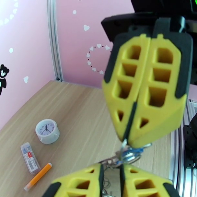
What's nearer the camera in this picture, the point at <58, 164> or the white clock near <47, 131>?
the point at <58, 164>
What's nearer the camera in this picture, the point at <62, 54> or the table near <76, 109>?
the table near <76, 109>
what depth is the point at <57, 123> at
52.1 cm
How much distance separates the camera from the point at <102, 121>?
52.0 cm
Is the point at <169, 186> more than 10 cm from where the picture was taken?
nope
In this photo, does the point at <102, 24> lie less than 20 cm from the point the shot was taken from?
yep
